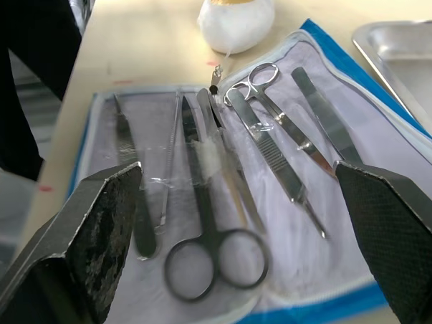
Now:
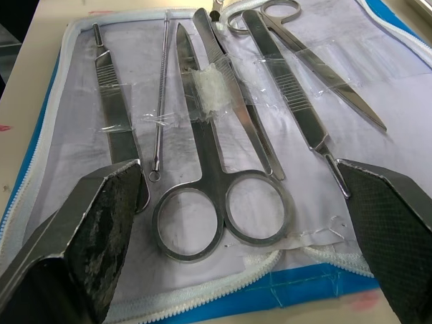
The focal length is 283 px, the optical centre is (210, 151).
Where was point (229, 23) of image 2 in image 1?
[229, 98]
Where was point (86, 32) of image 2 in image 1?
[109, 102]
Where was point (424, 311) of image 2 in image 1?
on the gripper
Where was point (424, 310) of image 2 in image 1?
on the gripper
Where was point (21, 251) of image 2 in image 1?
on the gripper
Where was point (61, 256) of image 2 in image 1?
on the gripper
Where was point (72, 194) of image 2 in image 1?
on the gripper
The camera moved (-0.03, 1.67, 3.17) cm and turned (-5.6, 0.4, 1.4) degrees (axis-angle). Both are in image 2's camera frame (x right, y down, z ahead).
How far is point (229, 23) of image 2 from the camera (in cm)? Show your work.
Same point in image 1: (229, 98)
Lens distortion: small
Without the rotation = (229, 98) rotated by (5.6, -0.4, -1.4) degrees = (226, 68)
Shift in y = 68 - 23 = 45 px
Pixels from centre = 68 - 151 = -83 px
Depth = (focal length * move down - pixels from centre * move ahead) / shift = (283 * 1.67 - (-83) * 3.17) / 45 = (472.61 - (-263.11)) / 45 = 735.72 / 45 = 16.3 cm
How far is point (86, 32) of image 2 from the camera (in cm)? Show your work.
Same point in image 1: (109, 102)
Lens distortion: small
Without the rotation = (109, 102) rotated by (5.6, -0.4, -1.4) degrees = (103, 75)
Shift in y = 75 - 32 = 43 px
Pixels from centre = 75 - 151 = -76 px
Depth = (focal length * move down - pixels from centre * move ahead) / shift = (283 * 1.67 - (-76) * 3.17) / 43 = (472.61 - (-240.92)) / 43 = 713.53 / 43 = 16.6 cm
